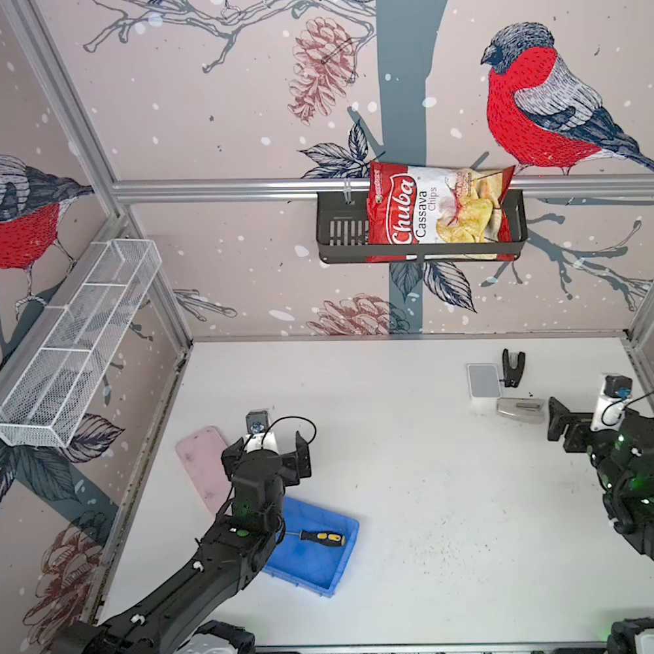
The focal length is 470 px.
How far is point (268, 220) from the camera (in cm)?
103.1
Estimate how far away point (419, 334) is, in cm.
127.2
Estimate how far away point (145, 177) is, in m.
0.947
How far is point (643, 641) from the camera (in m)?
0.633
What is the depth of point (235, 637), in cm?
65.7
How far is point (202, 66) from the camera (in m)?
0.811
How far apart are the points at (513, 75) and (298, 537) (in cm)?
91.0
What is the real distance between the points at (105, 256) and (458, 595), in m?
0.897
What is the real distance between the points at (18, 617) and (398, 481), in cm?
65.8
